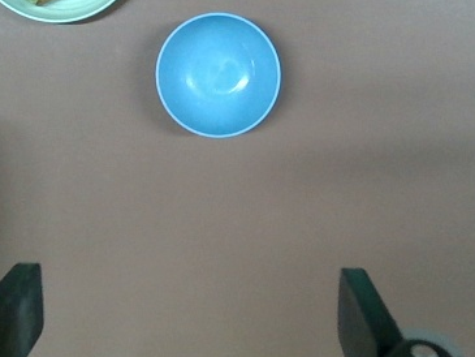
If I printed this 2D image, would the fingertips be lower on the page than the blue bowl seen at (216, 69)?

Yes

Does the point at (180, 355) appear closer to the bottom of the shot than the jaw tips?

Yes

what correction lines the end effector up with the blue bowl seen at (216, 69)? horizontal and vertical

Right: 0.2 centimetres, then up: 6.5 centimetres

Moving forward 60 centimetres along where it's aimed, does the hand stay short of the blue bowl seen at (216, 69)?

No

